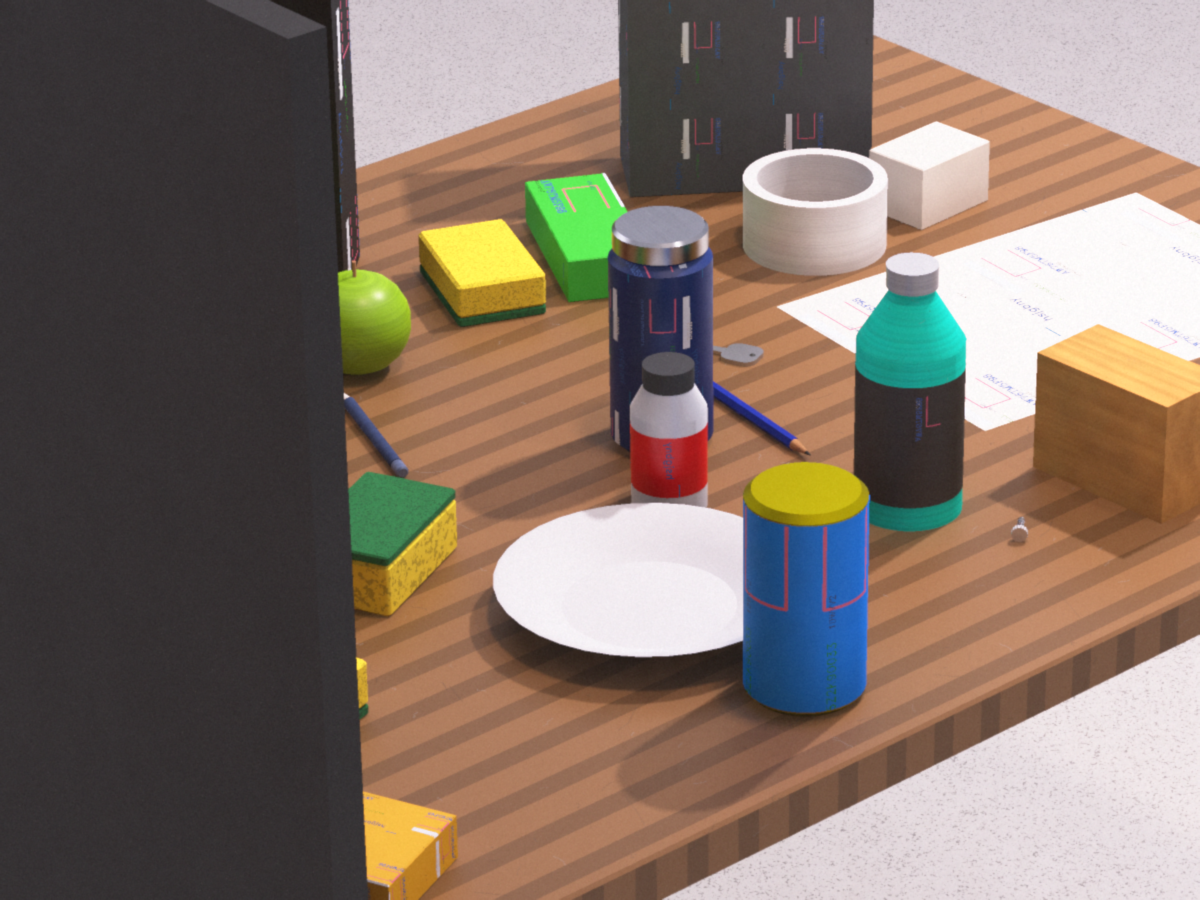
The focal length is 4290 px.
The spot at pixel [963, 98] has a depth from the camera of 3.01 m.
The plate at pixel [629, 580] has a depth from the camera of 2.40 m.
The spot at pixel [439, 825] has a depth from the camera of 2.14 m.
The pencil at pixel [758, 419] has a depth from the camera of 2.56 m.
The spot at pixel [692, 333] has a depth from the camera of 2.49 m.
